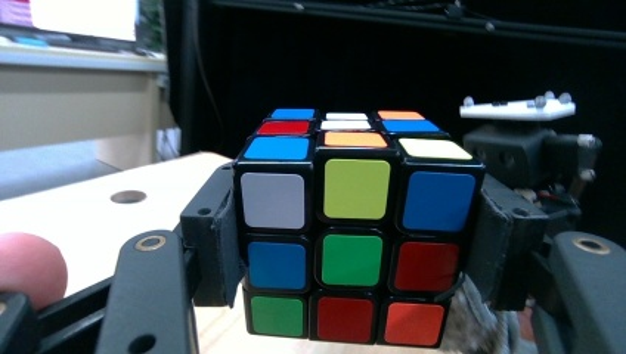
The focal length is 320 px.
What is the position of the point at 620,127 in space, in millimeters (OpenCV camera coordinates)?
(876, -140, 905)

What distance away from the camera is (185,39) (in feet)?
4.605

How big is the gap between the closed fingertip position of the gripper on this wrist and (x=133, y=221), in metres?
0.387

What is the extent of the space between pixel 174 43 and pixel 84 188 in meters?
1.228

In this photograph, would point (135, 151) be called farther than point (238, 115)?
Yes

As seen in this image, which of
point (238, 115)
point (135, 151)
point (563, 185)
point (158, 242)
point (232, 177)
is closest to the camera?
point (158, 242)

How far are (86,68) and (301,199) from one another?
5.798 ft

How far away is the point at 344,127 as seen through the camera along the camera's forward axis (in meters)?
0.104

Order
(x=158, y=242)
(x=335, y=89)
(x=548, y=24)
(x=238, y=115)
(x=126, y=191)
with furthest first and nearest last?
(x=238, y=115)
(x=335, y=89)
(x=548, y=24)
(x=126, y=191)
(x=158, y=242)

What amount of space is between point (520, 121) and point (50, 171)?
2.292m

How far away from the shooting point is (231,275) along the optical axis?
0.274 feet

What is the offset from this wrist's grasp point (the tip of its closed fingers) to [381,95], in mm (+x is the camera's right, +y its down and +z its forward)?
(245, -309, 1067)

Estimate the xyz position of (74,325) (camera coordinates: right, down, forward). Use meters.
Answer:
(-0.047, 0.029, 0.063)

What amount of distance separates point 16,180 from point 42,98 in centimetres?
64.5

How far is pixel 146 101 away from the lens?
1749 mm

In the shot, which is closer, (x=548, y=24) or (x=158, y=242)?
(x=158, y=242)

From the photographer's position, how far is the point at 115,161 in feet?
6.545

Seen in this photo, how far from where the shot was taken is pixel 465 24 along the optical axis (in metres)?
0.973

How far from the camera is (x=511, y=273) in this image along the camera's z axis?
0.245 feet

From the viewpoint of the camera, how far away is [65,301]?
65mm

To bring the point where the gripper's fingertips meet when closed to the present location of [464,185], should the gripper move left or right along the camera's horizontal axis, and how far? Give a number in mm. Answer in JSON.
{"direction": "right", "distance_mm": 30}

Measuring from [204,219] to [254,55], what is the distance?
1.436 metres

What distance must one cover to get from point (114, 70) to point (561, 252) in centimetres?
187.2

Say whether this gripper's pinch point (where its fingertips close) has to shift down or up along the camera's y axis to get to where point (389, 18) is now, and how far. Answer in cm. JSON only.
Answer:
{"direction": "up", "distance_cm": 53.6}

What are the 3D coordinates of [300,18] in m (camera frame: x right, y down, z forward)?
(-0.047, -0.621, 1.251)

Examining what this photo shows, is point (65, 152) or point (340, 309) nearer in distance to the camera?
point (340, 309)

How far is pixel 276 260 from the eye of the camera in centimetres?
9.4
